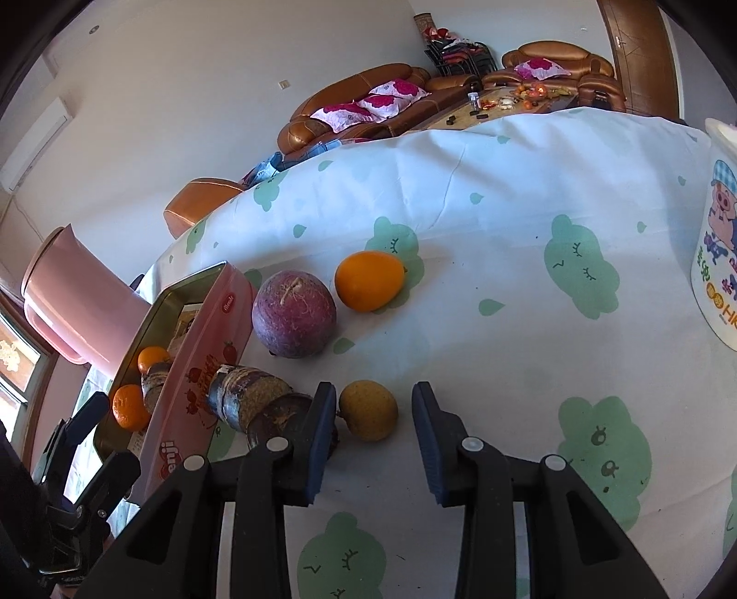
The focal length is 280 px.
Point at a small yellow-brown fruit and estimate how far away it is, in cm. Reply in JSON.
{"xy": [369, 410], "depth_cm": 11.2}
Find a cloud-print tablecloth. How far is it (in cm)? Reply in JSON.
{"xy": [530, 286], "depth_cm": 13.7}
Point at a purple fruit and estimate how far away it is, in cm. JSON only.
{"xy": [294, 320], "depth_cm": 14.1}
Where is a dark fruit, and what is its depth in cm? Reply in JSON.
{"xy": [277, 422], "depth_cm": 11.4}
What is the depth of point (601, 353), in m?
0.098
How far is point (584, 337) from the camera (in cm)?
10.6
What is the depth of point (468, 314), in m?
0.144
